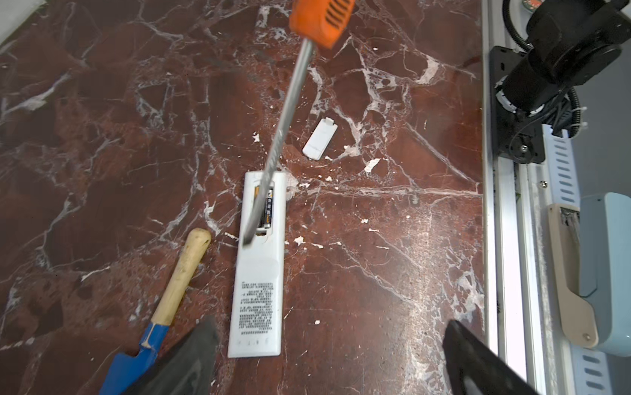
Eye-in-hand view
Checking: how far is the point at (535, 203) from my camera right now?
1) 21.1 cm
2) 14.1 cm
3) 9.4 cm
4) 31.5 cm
4
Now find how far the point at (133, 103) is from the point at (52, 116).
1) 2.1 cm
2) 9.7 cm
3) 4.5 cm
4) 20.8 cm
2
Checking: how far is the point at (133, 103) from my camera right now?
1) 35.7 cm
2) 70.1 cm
1
